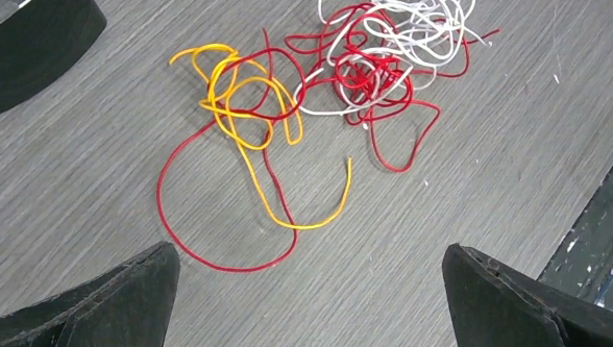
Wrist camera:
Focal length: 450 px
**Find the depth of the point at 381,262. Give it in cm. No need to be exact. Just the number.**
31

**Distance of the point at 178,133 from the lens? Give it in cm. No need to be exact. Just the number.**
28

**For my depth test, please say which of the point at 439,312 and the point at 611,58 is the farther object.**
point at 611,58

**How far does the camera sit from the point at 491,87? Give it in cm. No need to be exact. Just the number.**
35

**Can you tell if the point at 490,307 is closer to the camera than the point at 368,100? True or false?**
True.

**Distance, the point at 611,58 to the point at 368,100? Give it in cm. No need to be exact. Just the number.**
26

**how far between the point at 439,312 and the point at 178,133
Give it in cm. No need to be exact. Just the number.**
22

